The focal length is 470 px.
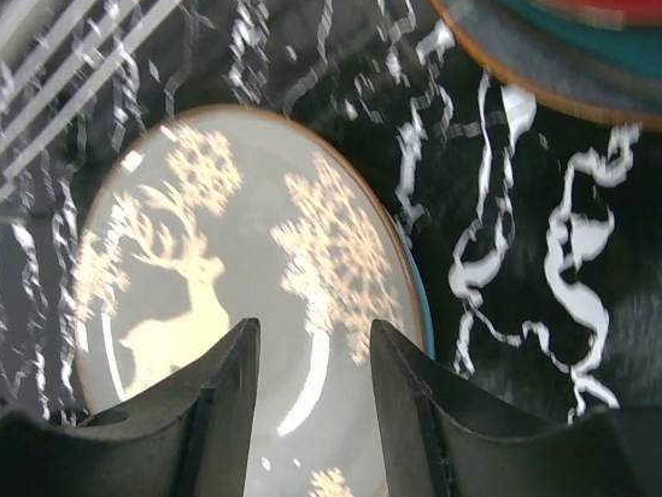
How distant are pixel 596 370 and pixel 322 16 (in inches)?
8.27

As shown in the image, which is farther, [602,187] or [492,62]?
[602,187]

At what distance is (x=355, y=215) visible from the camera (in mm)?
190

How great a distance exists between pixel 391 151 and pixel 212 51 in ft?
0.427

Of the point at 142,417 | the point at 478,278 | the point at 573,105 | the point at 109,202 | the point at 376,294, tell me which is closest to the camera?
the point at 142,417

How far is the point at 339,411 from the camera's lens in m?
0.201

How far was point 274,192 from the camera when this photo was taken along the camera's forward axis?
0.217m

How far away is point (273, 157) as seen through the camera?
0.694ft

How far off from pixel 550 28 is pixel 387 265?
0.311 feet

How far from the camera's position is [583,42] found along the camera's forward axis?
14.5 centimetres

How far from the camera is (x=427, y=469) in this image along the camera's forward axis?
2.88 inches

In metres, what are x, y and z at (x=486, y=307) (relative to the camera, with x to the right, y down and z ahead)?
(0.069, 0.026, 0.210)

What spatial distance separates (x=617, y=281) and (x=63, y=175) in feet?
1.165

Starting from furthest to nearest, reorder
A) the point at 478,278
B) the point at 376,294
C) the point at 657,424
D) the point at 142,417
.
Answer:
the point at 478,278, the point at 376,294, the point at 142,417, the point at 657,424

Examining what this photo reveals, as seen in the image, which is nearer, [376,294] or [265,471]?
[376,294]

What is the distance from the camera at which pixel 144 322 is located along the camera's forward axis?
0.866 feet

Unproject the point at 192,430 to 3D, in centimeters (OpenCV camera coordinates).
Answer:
(-2.2, 2.8, 7.2)

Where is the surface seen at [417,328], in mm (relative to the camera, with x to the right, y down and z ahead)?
(33, 31, 179)

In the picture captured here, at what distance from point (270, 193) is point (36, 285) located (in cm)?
25.5

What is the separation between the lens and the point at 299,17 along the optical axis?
253 millimetres

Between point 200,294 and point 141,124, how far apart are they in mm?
132

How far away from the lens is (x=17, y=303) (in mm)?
374

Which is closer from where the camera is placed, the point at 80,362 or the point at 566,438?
the point at 566,438
